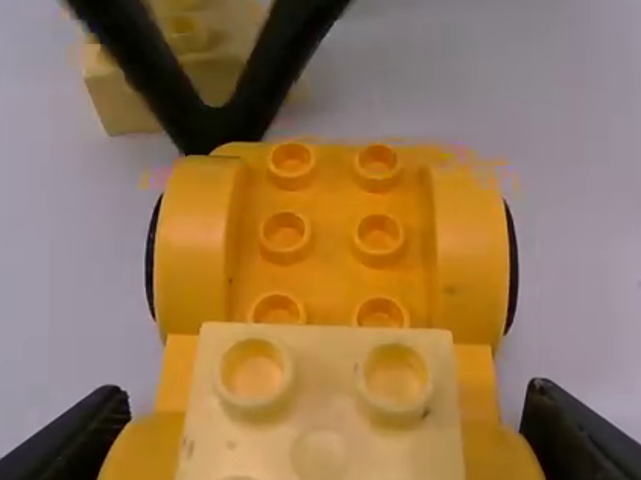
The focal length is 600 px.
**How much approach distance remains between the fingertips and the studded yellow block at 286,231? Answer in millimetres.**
20

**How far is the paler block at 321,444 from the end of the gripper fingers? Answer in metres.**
0.030

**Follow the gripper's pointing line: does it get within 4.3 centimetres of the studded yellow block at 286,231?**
yes

